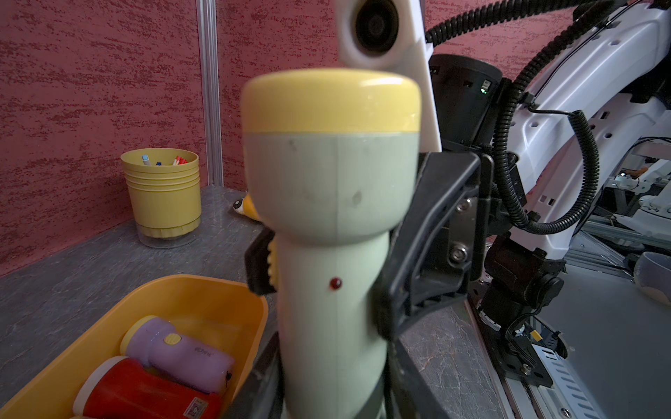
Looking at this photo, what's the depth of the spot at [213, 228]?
53.5 cm.

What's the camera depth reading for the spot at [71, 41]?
38.4 cm.

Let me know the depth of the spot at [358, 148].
5.3 cm.

